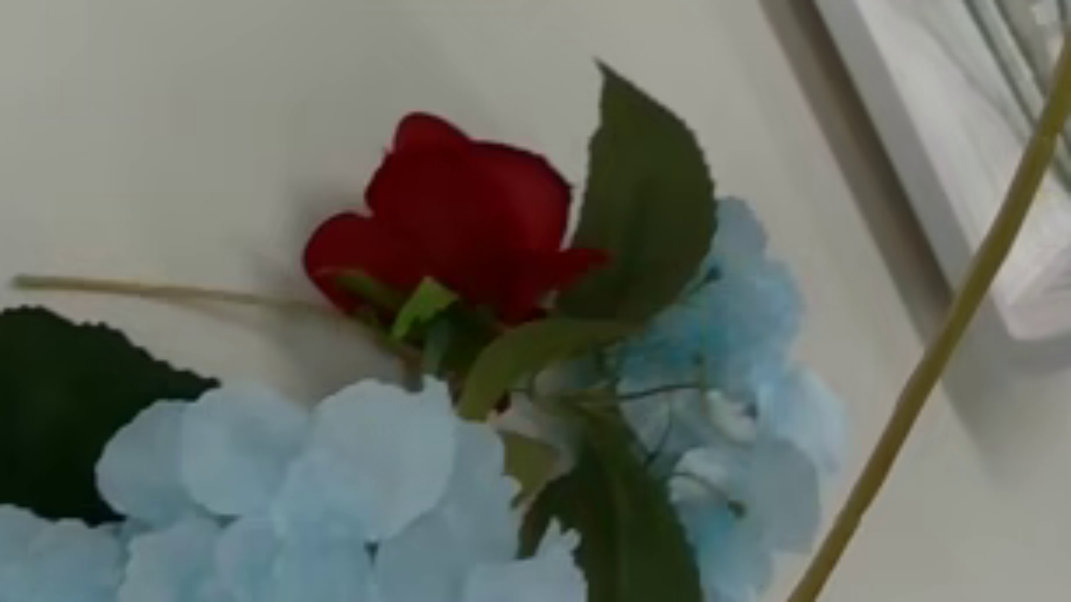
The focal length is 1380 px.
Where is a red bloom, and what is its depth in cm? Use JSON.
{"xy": [498, 229], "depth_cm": 41.3}
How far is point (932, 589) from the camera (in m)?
0.643
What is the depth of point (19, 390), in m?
0.331
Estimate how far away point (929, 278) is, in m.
0.723
